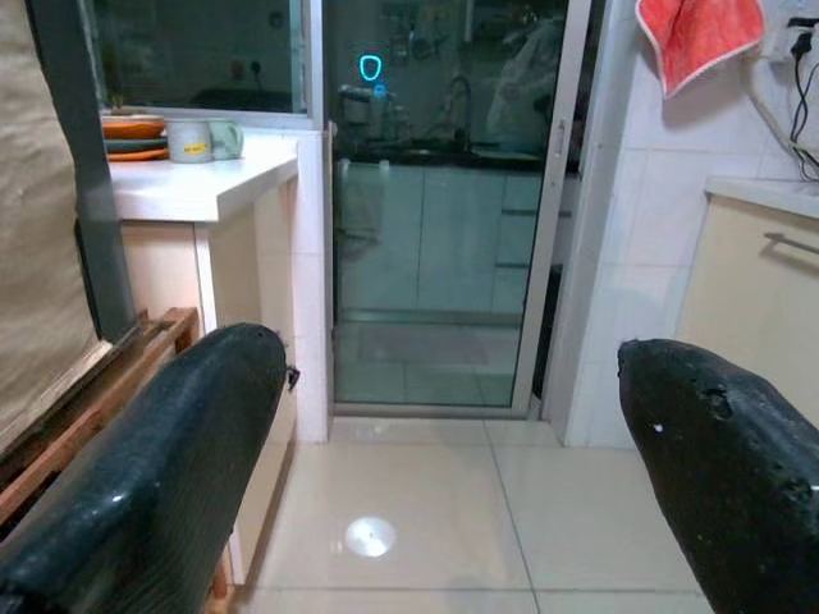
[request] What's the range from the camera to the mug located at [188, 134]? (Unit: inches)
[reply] 35.7 in
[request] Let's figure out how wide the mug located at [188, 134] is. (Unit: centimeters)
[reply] 7.1 cm
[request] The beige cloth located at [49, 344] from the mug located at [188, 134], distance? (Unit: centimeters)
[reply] 58.0 cm
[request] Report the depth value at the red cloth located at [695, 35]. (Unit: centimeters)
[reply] 96.9 cm
